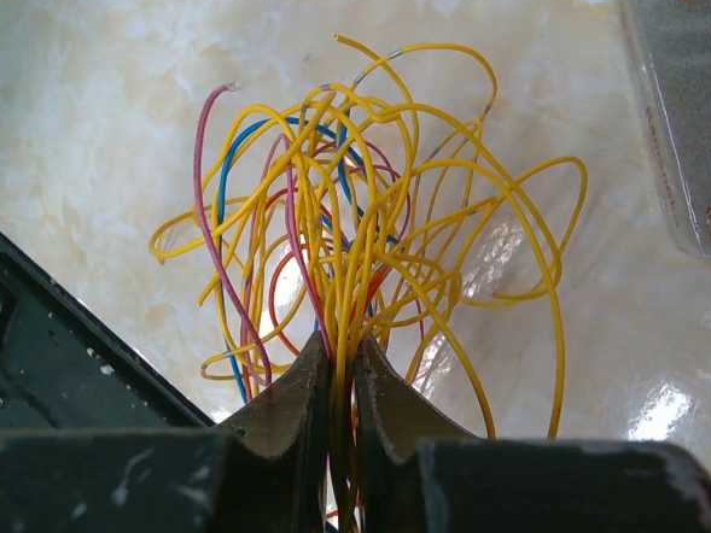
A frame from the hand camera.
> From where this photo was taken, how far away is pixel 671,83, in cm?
The depth is 15.3 cm.
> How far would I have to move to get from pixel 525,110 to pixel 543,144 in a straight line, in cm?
I'd say 1.6 cm.
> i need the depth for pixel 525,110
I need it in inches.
That's 7.8 in.
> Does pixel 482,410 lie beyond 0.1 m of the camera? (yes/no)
yes
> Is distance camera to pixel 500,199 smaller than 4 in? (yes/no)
no
